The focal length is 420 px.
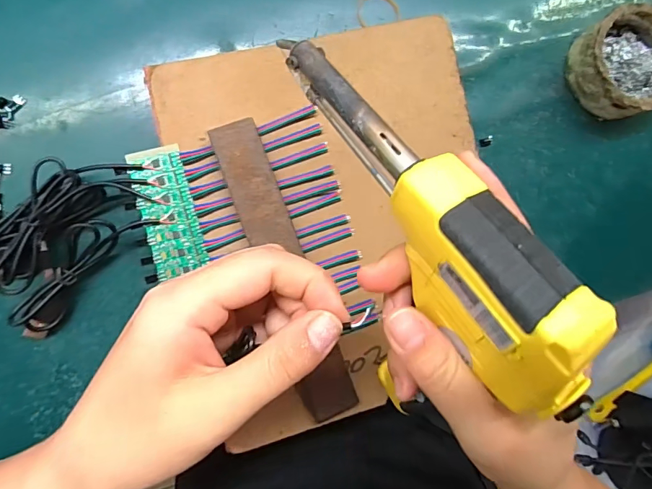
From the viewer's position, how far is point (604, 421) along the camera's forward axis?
2.331 feet

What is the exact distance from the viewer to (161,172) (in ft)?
0.917

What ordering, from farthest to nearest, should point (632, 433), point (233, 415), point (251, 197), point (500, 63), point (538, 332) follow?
point (632, 433) > point (500, 63) > point (251, 197) > point (233, 415) > point (538, 332)

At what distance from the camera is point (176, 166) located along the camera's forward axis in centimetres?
28.2

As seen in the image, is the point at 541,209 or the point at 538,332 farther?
the point at 541,209

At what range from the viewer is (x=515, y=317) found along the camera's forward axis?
12.7cm

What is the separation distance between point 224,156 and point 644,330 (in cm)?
80.8

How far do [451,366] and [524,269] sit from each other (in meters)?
0.050

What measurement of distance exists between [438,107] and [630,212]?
0.627 ft

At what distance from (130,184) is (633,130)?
39.4 centimetres

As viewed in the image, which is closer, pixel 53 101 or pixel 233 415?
pixel 233 415

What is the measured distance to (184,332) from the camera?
0.158 m

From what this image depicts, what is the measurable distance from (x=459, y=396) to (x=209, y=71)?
9.65 inches

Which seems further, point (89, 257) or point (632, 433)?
point (632, 433)

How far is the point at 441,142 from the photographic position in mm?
294

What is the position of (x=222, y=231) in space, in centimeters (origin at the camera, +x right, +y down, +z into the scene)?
(-6.8, -1.0, 28.7)

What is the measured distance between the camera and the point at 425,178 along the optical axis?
5.61 inches

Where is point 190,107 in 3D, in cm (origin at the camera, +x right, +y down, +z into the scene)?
(-9.0, -9.3, 28.0)

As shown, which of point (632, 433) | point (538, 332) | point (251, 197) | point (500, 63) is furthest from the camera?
point (632, 433)

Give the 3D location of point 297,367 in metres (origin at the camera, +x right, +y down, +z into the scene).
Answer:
(-0.010, 0.044, 0.164)

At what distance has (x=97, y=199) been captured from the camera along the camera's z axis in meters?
0.288

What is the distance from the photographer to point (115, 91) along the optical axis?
0.295 metres

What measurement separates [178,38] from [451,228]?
0.257m
